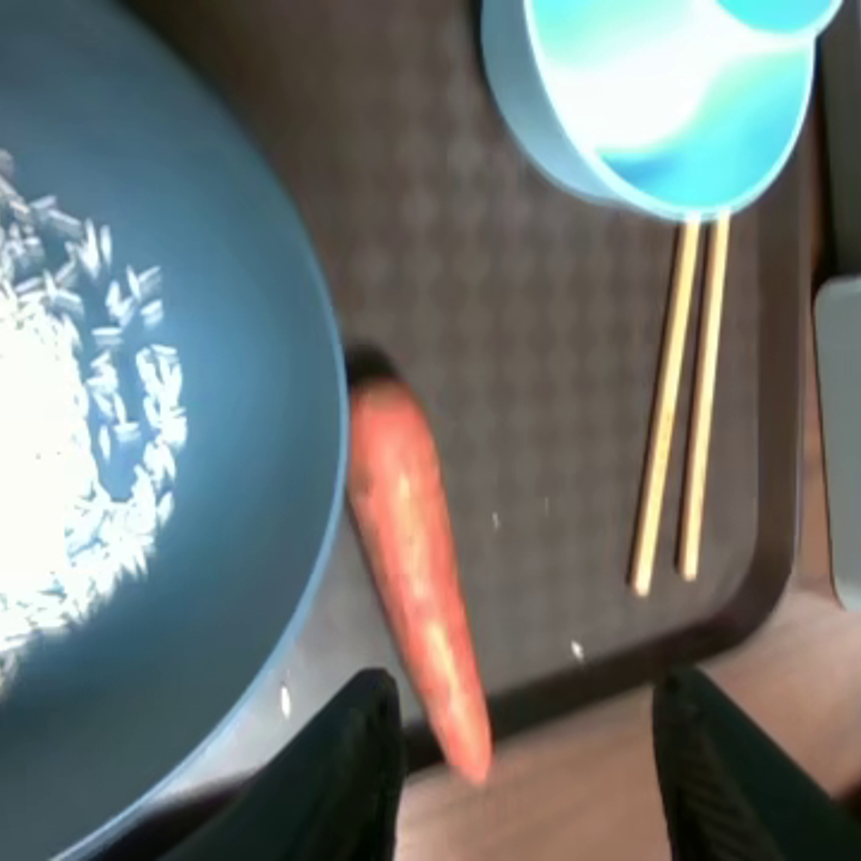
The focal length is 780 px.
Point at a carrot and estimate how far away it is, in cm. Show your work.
Position in the image: (398, 503)
Edge pixels: (382, 591), (457, 576)
Size in pixels = sqrt((457 - 382)^2 + (591 - 576)^2) = 76 px
Physical size ≈ 2.3 cm
Distance from the camera = focal length * physical size / size in pixels = 780 * 2.3 / 76 = 23.6 cm
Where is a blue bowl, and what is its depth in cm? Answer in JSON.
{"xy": [649, 87], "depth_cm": 26.9}
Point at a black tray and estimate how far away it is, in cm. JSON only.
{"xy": [501, 278], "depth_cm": 26.3}
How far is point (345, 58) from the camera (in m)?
0.23
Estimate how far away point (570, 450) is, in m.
0.29
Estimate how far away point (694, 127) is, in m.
0.28
